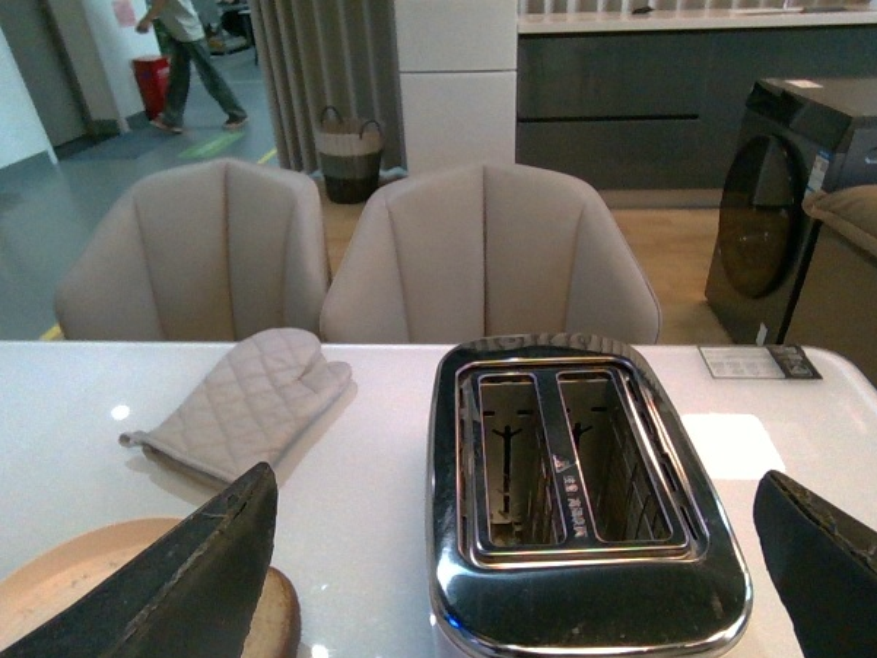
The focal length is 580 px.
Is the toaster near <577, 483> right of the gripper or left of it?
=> Right
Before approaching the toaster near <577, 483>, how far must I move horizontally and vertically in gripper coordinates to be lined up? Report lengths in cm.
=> Right: 5.1 cm, down: 14.7 cm
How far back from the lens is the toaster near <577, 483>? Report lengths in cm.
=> 31.5 cm
